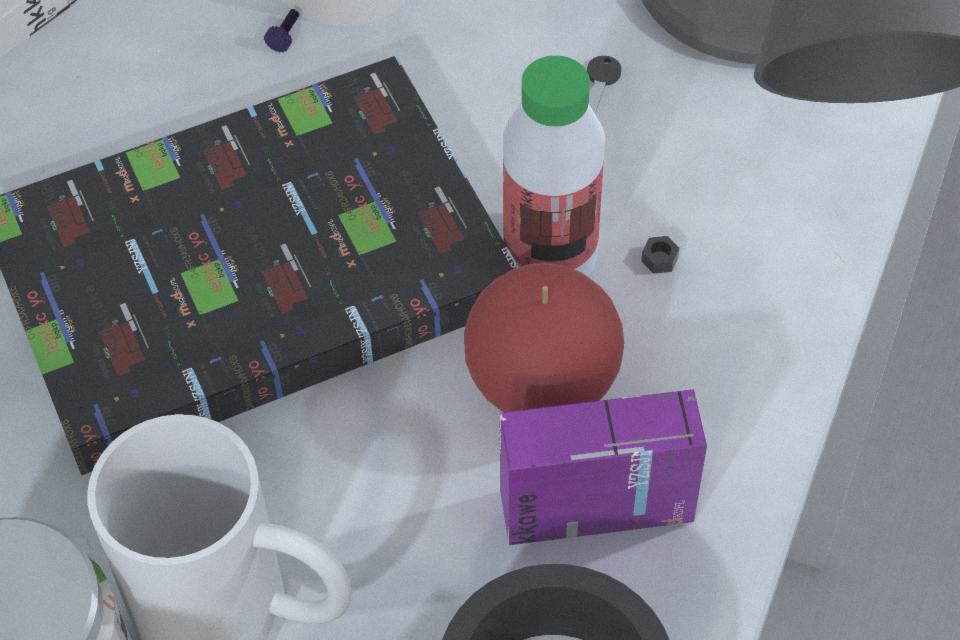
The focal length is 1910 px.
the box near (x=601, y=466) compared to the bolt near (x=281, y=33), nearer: box
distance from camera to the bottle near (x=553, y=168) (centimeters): 85.5
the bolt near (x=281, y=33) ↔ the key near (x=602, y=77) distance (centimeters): 17.1
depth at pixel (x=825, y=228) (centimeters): 95.1
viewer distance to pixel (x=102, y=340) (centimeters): 89.2
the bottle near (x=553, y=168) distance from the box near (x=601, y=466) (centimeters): 14.0
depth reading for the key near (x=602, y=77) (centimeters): 100.3
